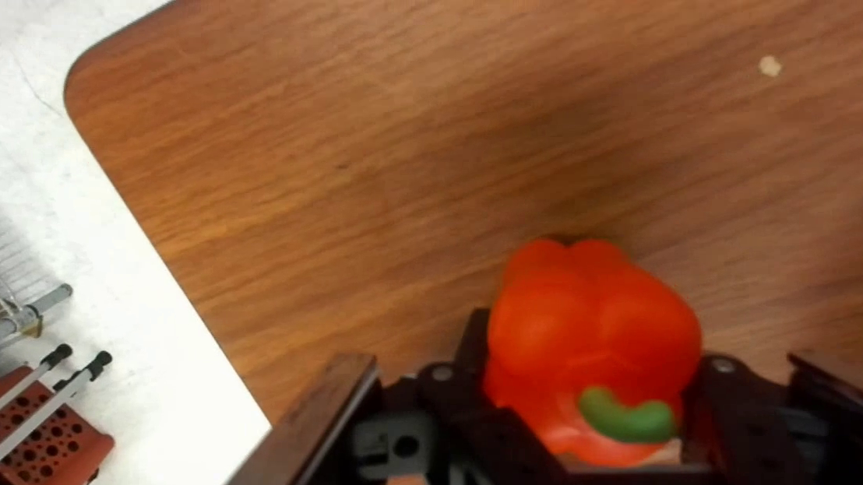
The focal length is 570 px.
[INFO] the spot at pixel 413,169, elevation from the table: 0 mm
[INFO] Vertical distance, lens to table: 170 mm
